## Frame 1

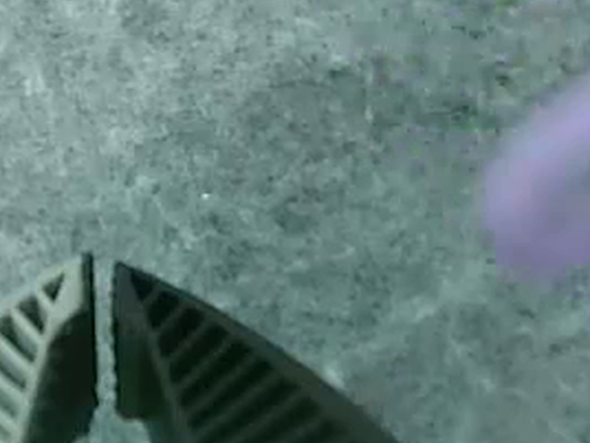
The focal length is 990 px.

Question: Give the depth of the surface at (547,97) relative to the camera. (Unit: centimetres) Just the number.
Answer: 16.1

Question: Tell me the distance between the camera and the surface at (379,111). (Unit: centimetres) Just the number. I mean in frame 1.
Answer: 15.7

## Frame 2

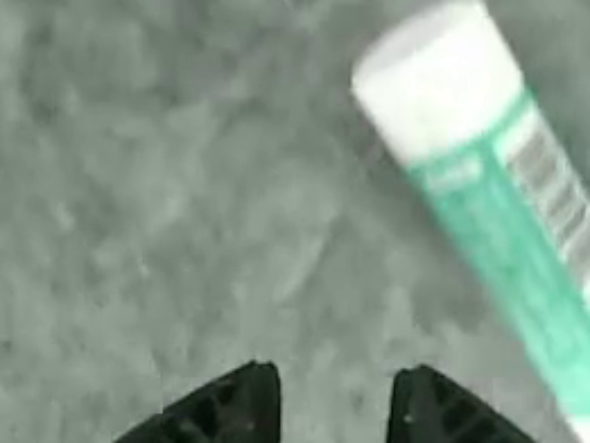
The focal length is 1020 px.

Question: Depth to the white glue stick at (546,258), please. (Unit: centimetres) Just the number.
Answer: 13.7

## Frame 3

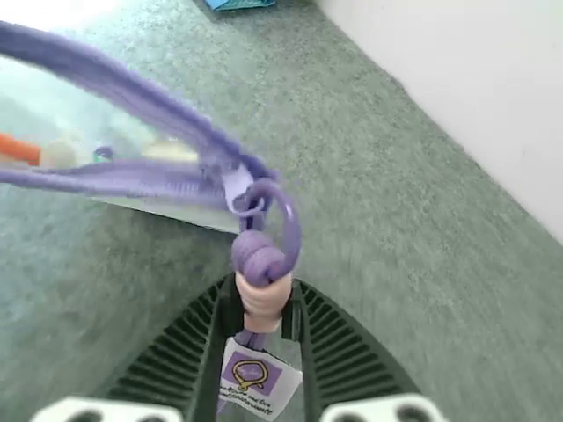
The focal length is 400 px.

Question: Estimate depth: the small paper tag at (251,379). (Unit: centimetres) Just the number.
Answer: 15.5

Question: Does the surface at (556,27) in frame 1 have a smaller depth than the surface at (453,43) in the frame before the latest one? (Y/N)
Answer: N

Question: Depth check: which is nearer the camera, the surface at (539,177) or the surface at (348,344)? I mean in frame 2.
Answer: surface at (539,177)

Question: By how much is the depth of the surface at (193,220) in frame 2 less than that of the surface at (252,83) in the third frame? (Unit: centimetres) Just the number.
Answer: 24.3

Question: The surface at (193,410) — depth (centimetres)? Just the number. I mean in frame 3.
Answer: 7.7

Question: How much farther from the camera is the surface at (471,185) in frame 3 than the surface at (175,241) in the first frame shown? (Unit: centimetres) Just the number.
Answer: 25.5

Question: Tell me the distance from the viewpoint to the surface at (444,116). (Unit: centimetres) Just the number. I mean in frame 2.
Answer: 13.0

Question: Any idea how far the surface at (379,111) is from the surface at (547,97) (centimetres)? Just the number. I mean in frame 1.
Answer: 2.6

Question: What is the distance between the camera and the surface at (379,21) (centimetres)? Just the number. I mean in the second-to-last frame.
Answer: 14.3

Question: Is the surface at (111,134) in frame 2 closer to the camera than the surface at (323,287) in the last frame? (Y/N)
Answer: Y

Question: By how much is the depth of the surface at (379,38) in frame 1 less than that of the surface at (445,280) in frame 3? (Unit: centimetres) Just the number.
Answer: 18.1

